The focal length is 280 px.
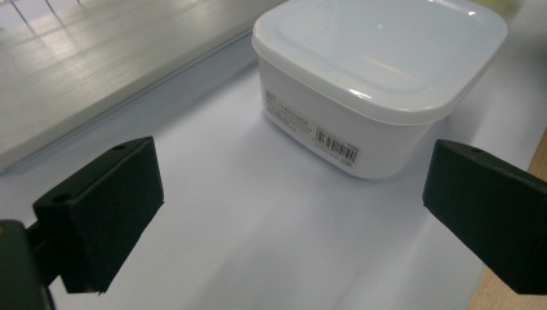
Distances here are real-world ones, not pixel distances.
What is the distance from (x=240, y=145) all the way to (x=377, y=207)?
0.303ft

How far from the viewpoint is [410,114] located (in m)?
0.12

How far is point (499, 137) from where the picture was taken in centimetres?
19.0

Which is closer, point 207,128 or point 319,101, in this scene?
point 319,101

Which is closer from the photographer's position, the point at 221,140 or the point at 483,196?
the point at 483,196

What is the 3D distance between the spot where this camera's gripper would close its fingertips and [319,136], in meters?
0.06

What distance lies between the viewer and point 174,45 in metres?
0.23

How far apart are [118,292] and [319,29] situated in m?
0.17

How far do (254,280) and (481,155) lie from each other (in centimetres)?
10.6

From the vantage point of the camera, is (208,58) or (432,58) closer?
(432,58)

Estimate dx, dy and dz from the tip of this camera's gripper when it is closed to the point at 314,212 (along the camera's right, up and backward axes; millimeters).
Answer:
(13, -30, -44)

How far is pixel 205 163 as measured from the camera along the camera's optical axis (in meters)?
0.18

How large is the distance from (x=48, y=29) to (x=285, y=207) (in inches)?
10.47

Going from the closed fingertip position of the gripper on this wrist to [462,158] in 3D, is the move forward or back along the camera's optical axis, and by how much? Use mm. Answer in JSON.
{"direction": "back", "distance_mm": 37}

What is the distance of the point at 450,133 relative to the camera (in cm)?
19.2

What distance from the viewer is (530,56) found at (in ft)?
0.82

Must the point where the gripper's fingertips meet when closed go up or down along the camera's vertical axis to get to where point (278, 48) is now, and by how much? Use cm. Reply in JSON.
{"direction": "up", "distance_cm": 5.7}

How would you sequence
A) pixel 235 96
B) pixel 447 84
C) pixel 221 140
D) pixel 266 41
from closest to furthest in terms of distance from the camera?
pixel 447 84, pixel 266 41, pixel 221 140, pixel 235 96

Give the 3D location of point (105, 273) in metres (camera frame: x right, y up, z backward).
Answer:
(-0.041, -0.029, -0.067)

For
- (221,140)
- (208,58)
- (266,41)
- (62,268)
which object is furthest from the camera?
(208,58)

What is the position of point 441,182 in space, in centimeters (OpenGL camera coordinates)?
(4.9, -0.8, -8.2)

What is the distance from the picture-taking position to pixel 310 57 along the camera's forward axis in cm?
13.9

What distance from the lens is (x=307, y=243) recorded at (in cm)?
14.5

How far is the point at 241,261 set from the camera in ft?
0.46

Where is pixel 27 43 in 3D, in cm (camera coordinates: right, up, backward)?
(-20.6, 9.4, -23.3)

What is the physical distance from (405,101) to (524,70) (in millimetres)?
202

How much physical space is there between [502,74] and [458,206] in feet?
0.74
